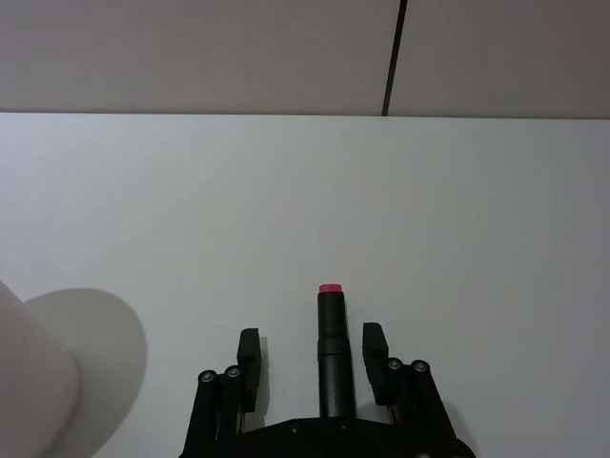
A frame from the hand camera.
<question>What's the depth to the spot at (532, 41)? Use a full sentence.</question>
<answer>The spot at (532, 41) is at a depth of 252 millimetres.</answer>
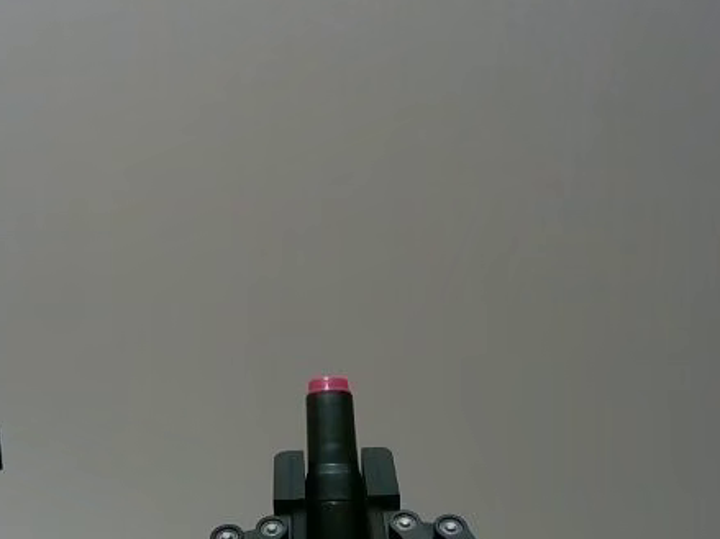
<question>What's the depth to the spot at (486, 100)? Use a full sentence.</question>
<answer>The spot at (486, 100) is at a depth of 310 millimetres.</answer>
